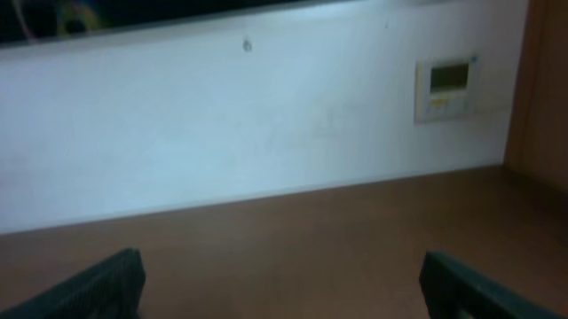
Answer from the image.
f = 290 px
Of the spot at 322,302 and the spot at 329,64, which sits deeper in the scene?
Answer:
The spot at 329,64.
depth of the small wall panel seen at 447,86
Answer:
60.3 centimetres.
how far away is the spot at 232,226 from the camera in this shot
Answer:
57.8 centimetres.
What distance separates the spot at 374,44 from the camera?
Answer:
58.4 centimetres.
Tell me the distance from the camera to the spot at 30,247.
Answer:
59.9 centimetres.
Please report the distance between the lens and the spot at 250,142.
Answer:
64.3 centimetres.
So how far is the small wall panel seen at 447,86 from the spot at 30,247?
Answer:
94.2 centimetres.
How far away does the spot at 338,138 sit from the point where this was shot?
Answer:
65.2 centimetres.
